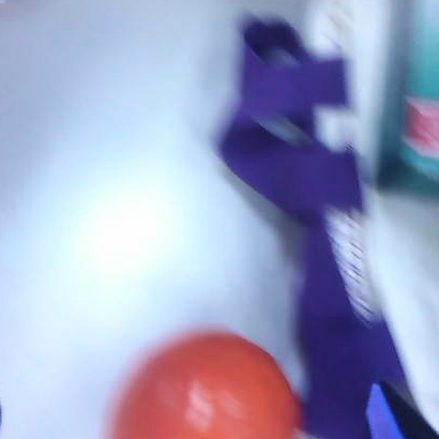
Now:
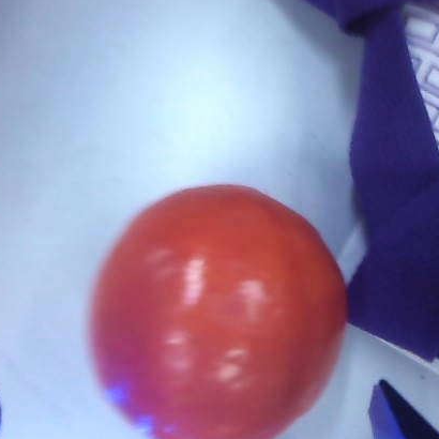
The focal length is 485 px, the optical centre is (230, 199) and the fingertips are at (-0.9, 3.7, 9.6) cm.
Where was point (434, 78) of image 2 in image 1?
[353, 260]
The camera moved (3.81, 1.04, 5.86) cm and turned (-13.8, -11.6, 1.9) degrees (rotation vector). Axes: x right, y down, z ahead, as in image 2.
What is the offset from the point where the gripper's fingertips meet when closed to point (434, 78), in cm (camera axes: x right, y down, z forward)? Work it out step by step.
In image 1: (353, 260)
Lens distortion: small
Without the rotation = (353, 260) rotated by (13.8, 11.6, -1.9) degrees = (465, 136)
Parallax in y = 136 - 78 = 58 px
Pixels from centre = 136 - 199 = -63 px
Depth = (focal length * move down - pixels from centre * move ahead) / parallax = (485 * 1.04 - (-63) * 5.86) / 58 = (504.4 - (-369.18)) / 58 = 873.58 / 58 = 15.1 cm
Right of the camera = (x - centre x) * depth / focal length = (434 - 230) * 15.1 / 485 = 6.4 cm
Down from the camera = (y - centre y) * depth / focal length = (78 - 199) * 15.1 / 485 = -3.8 cm
From the fingertips = (right, down, depth) - fingertips = (6.4, -3.8, 15.1) - (-0.9, 3.7, 9.6) = (7.3, -7.5, 5.5) cm
If I closed now, would that point be between the fingertips? no
